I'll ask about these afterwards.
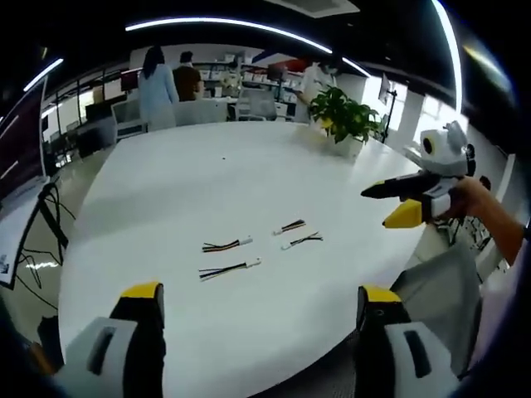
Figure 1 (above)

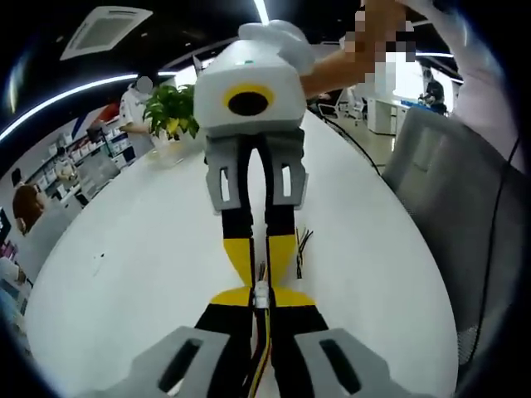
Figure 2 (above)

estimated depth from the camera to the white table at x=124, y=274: 20.8 cm
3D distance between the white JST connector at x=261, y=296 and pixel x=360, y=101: 466.3 cm
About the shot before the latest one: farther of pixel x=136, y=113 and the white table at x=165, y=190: pixel x=136, y=113
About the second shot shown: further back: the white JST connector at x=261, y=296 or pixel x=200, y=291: pixel x=200, y=291
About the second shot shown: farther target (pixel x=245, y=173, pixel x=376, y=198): pixel x=376, y=198
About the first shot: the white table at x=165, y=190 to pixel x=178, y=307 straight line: 30.7 cm
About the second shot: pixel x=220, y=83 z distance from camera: 7.6 cm
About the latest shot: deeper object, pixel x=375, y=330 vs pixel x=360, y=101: pixel x=360, y=101
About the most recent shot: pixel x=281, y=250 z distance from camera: 13.0 cm
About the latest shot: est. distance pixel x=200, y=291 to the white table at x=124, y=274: 16.2 cm
